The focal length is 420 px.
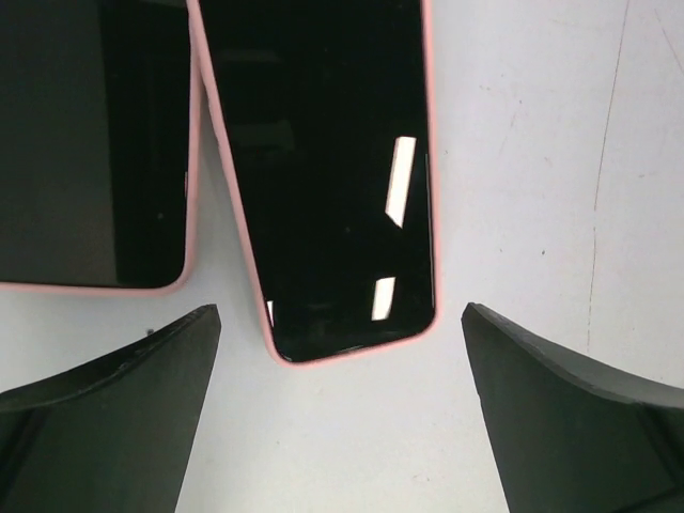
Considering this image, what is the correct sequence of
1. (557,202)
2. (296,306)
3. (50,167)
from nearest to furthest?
(50,167) < (296,306) < (557,202)

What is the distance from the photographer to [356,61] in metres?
0.142

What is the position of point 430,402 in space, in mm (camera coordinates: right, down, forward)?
(41, 69, 202)

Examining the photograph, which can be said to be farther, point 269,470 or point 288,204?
point 269,470

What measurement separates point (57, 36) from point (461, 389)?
0.682ft

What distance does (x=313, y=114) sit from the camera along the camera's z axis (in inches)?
5.68

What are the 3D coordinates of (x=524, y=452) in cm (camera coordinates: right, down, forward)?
(4.3, 4.7, 10.0)

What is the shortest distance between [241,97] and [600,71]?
0.480 ft

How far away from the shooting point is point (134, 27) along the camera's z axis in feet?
0.411

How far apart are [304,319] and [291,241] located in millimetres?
33

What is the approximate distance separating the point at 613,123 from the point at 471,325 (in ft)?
0.384

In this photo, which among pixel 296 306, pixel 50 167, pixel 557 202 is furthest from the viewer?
pixel 557 202

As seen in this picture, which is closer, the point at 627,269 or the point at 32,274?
the point at 32,274

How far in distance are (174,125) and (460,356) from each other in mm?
155

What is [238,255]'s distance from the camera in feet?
0.529

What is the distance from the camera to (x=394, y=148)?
6.09 inches

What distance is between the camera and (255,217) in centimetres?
15.0

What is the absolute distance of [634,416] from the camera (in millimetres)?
61

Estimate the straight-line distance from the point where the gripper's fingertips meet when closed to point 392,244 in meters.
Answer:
0.036

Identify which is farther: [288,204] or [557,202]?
[557,202]

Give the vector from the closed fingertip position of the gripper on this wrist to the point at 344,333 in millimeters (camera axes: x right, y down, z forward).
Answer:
(1, 13, 23)

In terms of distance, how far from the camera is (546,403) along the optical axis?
0.088 metres

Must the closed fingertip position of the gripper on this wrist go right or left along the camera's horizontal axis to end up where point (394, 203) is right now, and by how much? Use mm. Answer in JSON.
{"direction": "right", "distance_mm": 21}

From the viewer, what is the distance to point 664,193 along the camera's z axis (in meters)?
0.196

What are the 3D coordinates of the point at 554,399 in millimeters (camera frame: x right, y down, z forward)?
(43, 29, 85)

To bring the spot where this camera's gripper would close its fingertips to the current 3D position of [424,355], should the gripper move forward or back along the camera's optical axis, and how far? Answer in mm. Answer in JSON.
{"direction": "forward", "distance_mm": 44}

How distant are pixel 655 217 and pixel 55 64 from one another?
0.822 feet
